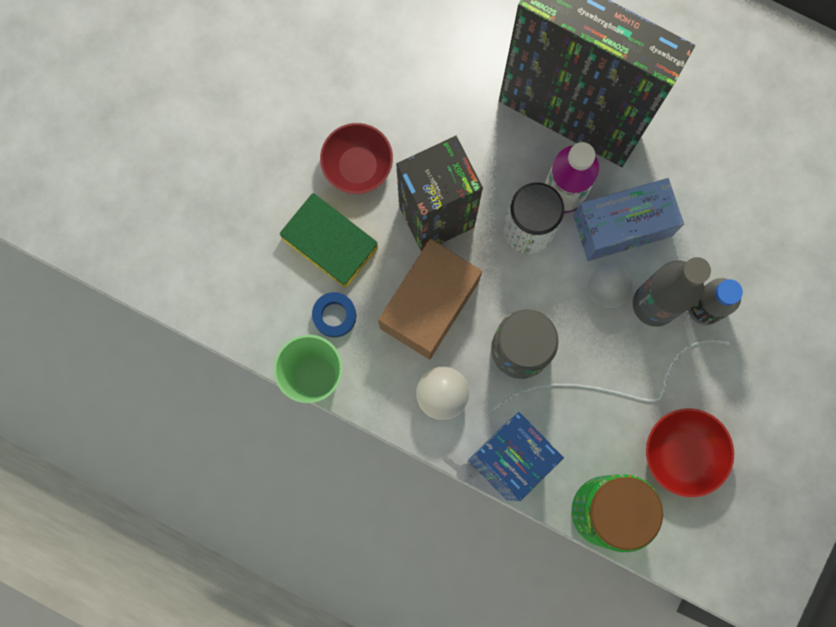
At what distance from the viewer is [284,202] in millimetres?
1537

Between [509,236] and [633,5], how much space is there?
37.6 centimetres

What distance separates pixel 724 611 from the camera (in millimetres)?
1457

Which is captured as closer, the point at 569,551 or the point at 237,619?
the point at 237,619

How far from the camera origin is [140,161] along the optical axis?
1.546 m

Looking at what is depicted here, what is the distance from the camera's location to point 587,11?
124.8 centimetres

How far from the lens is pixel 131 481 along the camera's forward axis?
212.8 cm

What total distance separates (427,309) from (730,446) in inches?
16.41

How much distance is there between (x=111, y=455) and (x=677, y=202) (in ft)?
3.799

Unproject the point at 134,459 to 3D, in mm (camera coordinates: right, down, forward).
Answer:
(-520, 267, 2134)

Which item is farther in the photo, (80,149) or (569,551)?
(569,551)

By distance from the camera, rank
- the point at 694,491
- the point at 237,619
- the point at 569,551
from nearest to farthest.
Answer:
the point at 694,491 < the point at 237,619 < the point at 569,551

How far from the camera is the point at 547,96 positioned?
145.0 centimetres

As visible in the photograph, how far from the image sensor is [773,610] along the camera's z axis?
145.7cm

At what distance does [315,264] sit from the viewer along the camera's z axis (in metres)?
1.517

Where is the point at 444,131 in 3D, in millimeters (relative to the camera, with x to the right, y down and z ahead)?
(35, -242, 1552)

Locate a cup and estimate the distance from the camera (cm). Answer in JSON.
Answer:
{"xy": [308, 368], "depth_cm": 150.0}

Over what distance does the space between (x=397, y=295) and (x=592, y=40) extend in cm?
39.3
